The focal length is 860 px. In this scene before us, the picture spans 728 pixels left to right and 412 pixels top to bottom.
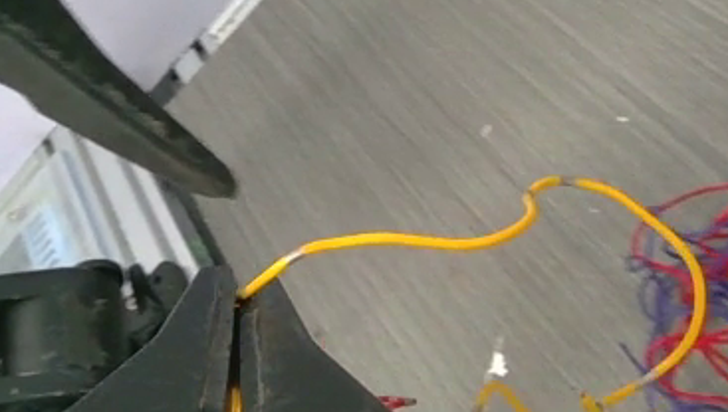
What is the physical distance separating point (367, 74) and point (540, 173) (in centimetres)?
13.7

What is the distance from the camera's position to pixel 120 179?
618mm

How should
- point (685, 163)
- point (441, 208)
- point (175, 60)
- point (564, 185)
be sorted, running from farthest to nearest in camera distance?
point (175, 60) > point (441, 208) > point (564, 185) > point (685, 163)

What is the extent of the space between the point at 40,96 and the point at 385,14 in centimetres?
36.1

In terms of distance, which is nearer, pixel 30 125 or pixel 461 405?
pixel 461 405

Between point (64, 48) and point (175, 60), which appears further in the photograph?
point (175, 60)

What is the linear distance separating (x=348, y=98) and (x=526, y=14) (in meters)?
0.115

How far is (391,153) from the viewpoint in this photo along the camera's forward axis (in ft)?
1.591

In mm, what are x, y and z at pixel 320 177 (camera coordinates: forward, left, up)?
(509, 27, 17)

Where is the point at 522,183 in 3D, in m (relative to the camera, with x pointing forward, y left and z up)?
(0.432, -0.076, 0.011)

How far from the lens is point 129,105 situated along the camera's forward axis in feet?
0.567

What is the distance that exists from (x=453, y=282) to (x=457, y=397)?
5.7cm

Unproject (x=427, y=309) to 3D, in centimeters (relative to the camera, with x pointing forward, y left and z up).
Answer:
(43.7, -3.0, -5.2)

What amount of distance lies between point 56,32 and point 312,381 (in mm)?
106

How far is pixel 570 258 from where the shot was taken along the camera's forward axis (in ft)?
1.326

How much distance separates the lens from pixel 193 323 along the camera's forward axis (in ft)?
0.366

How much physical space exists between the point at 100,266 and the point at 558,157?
0.232m

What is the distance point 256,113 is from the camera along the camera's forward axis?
22.11 inches

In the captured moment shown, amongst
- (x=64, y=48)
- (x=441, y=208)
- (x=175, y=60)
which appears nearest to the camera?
(x=64, y=48)

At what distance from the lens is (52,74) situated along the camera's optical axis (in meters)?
0.168

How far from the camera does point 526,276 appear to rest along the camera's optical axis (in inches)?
16.30

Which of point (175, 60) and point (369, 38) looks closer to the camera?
point (369, 38)

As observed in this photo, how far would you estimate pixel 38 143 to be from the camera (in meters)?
0.696
